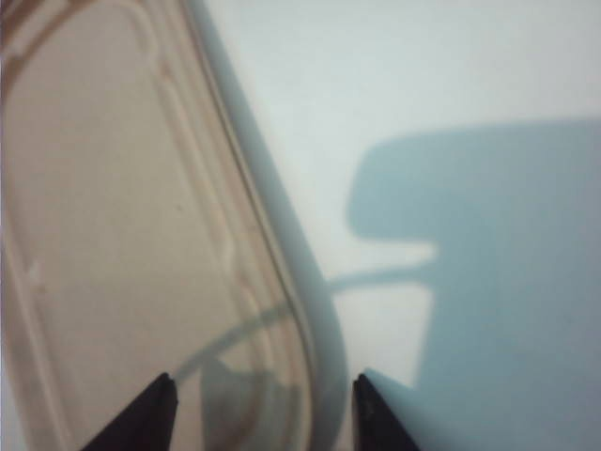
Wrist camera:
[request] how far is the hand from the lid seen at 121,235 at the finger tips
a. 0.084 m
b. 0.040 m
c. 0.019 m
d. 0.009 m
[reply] a. 0.084 m
